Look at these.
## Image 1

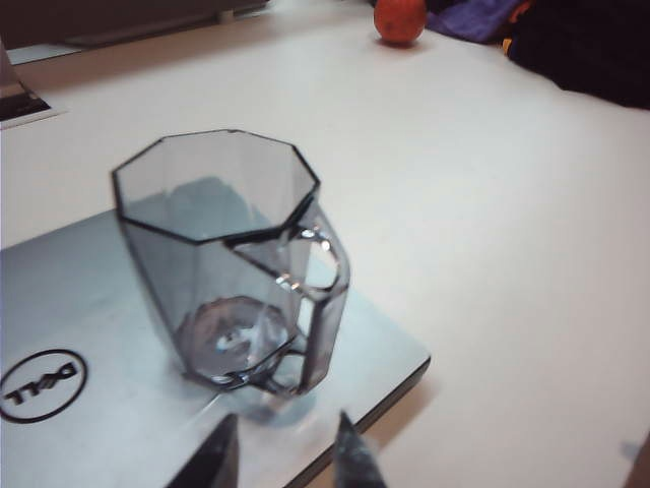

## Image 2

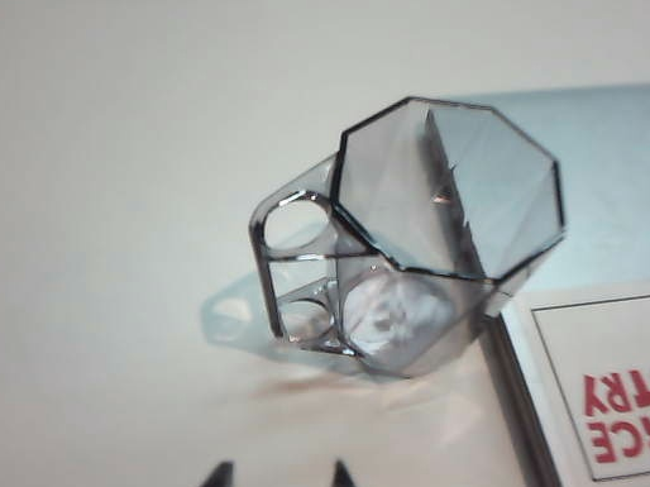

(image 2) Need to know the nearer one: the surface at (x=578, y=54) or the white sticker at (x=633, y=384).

the white sticker at (x=633, y=384)

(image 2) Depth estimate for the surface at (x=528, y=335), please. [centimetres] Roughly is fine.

25 cm

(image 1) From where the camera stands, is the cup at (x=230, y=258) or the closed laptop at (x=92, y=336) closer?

the cup

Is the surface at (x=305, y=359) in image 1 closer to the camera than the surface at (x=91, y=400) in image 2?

yes

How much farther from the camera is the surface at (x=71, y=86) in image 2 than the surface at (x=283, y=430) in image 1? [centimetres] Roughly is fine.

13 cm

